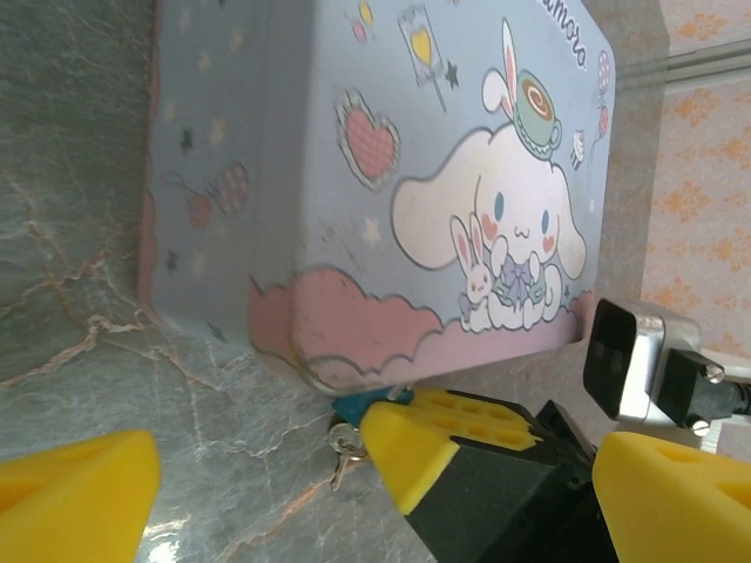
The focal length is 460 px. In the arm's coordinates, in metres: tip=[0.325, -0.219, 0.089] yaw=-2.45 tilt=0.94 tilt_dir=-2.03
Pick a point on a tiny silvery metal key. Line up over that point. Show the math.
Tiny silvery metal key: at (345, 439)
Spot straight below the gripper: (182, 378)
Error right in the picture ≈ 0.070 m
Error up in the picture ≈ -0.045 m
Picture right, in the arm's axes = (cos(yaw), sin(yaw)) = (cos(-2.45), sin(-2.45)) = (-0.770, -0.638)
Picture up, in the arm's axes = (-sin(yaw), cos(yaw)) = (0.638, -0.770)
Move = error right × picture right + error up × picture up = 0.070 × (-0.770, -0.638) + (-0.045) × (0.638, -0.770) = (-0.083, -0.010) m
Goal = tip + move = (0.325, -0.219) + (-0.083, -0.010) = (0.242, -0.229) m
Distance to move = √((-0.083)² + (-0.010)²) = 0.084 m
Lined up before the move (within 0.02 m)? 0.084 ≥ 0.02, so no
